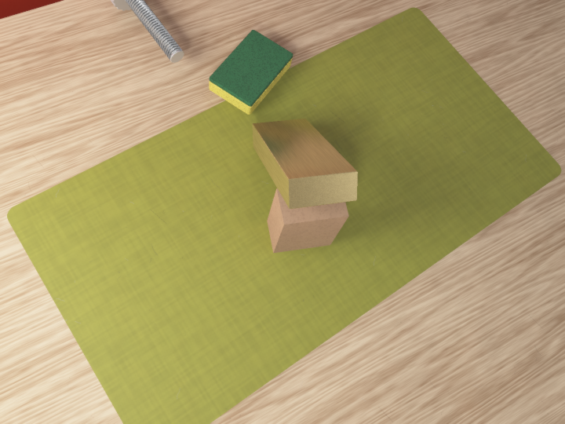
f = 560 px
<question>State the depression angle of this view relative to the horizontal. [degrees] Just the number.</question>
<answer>66</answer>
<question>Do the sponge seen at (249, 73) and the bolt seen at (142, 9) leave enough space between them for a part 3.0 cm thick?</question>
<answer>yes</answer>
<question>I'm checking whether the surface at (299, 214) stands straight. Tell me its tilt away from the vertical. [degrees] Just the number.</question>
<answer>90</answer>
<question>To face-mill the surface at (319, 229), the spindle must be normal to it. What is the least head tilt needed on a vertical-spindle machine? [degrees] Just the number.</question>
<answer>90</answer>
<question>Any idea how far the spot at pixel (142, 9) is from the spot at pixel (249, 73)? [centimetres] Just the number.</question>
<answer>15.5</answer>
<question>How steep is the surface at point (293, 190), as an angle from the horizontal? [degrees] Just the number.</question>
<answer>47</answer>
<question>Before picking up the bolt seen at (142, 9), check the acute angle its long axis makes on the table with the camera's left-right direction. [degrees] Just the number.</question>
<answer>54</answer>
